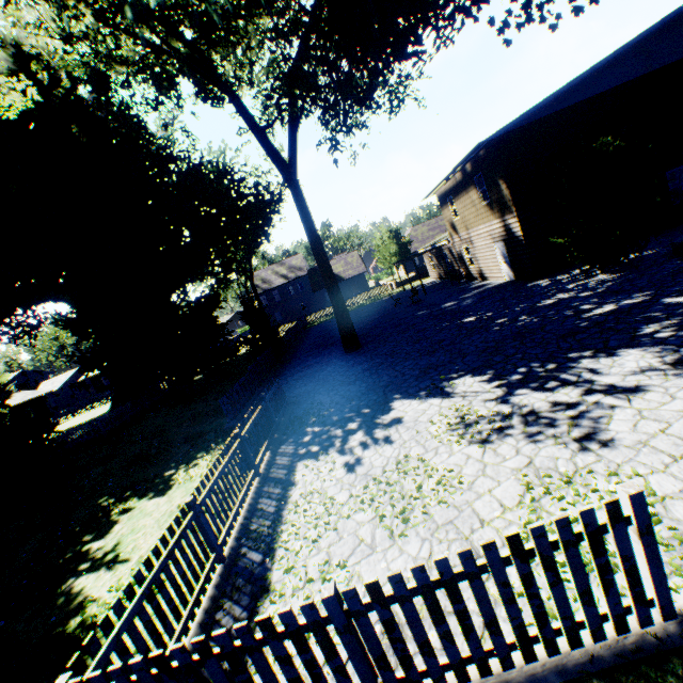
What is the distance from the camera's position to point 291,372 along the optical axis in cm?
1836

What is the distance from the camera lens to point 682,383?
553cm

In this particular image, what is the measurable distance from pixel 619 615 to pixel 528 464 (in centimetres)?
245

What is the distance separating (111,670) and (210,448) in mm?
8966

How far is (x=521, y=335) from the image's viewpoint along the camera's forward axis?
1041 cm

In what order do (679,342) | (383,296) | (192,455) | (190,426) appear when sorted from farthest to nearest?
(383,296)
(190,426)
(192,455)
(679,342)

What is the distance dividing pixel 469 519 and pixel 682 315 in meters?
7.36

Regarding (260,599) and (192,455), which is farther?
(192,455)

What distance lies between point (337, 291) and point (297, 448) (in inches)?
387

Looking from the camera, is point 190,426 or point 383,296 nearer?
point 190,426

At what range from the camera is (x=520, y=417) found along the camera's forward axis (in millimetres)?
6363

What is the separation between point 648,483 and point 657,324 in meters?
5.47

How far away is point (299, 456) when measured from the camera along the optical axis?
841 centimetres

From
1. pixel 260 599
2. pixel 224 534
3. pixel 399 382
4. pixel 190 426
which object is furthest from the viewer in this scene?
pixel 190 426

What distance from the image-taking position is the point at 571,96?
15.5 meters

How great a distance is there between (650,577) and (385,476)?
3855 millimetres

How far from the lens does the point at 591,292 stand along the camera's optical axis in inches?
460

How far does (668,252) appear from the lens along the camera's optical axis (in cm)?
1274

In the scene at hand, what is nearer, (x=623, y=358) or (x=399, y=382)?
(x=623, y=358)

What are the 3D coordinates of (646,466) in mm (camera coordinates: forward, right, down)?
(4309, 3844, 1582)

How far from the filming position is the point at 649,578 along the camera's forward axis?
272 centimetres

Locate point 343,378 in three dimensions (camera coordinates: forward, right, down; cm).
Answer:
(1350, 6, 146)

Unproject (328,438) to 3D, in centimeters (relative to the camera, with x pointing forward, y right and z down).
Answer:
(876, -34, 248)
